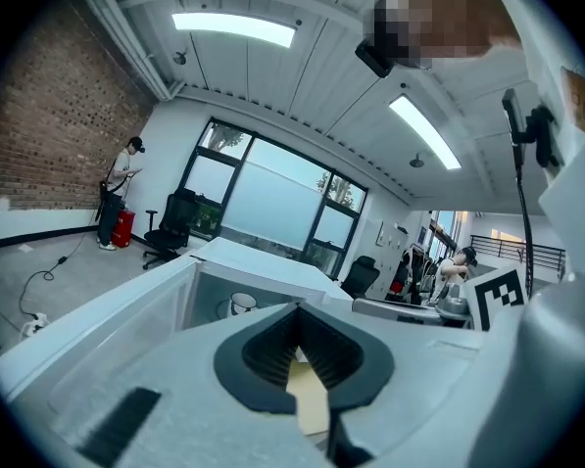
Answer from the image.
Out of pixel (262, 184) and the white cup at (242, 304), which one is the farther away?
pixel (262, 184)

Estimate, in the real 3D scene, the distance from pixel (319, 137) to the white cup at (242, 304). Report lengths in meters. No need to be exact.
2.8

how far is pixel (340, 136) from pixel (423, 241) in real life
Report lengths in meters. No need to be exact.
3.6

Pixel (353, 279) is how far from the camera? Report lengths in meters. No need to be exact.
2.2

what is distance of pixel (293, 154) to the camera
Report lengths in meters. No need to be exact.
2.7

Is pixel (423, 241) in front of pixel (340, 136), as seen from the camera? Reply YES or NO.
NO

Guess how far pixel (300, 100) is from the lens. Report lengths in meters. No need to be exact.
1.7

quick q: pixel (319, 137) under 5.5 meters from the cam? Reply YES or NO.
YES

